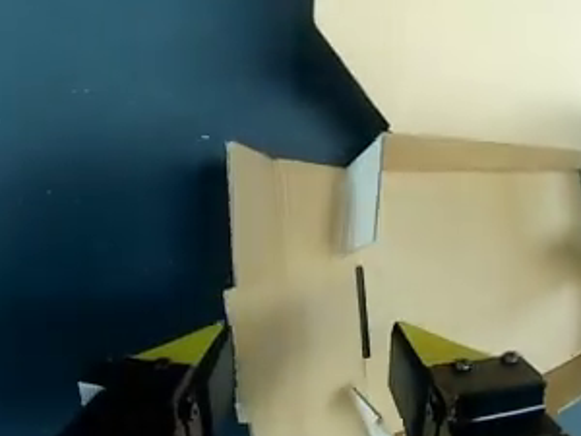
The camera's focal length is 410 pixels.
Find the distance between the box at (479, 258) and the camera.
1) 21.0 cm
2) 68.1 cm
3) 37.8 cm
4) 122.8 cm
1)
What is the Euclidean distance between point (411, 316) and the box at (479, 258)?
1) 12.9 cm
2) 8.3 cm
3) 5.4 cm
3)
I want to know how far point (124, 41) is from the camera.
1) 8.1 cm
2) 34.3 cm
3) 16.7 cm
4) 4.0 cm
3)
